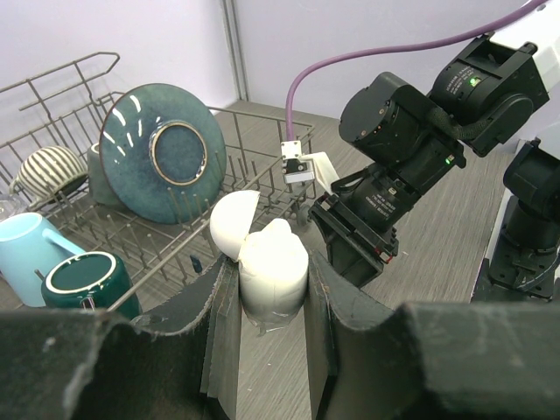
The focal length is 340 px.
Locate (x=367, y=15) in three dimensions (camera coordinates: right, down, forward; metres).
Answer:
(0.182, -0.415, 0.718)

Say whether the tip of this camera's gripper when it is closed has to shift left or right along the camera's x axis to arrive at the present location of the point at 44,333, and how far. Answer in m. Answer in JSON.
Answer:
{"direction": "left", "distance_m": 0.020}

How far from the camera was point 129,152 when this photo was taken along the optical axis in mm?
459

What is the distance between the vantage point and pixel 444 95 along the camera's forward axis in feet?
1.031

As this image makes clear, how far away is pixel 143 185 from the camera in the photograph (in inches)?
18.62

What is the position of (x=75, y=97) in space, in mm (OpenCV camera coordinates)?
(-399, -222, 662)

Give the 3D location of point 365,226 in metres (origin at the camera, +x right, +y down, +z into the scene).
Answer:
(0.084, 0.014, 0.341)

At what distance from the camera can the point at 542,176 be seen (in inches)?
15.57

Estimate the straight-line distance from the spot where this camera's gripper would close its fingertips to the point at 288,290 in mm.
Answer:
35

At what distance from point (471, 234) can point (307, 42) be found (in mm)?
589

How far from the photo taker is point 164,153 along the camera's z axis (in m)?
0.489

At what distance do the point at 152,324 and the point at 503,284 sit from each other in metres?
0.489

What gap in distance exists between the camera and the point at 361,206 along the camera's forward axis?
34.9cm

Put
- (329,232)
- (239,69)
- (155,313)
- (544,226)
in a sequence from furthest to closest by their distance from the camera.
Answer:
(239,69) → (544,226) → (329,232) → (155,313)

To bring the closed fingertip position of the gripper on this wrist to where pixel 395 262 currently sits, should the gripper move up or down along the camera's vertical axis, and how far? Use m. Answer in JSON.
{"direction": "down", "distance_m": 0.054}

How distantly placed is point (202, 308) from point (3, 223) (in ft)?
1.556

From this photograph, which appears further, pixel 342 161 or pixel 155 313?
pixel 342 161

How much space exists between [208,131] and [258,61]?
497 mm

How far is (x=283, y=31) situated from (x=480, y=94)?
687 millimetres

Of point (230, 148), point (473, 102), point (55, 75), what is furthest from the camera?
point (230, 148)

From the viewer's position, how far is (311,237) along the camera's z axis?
54.1cm

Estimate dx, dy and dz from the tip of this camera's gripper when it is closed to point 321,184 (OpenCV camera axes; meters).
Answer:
(0.047, -0.048, 0.217)

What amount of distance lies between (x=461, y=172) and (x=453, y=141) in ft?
1.210

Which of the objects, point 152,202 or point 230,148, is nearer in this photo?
point 152,202

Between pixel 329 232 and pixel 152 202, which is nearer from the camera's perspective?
pixel 329 232

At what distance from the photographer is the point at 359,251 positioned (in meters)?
0.350

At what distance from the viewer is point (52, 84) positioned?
622mm
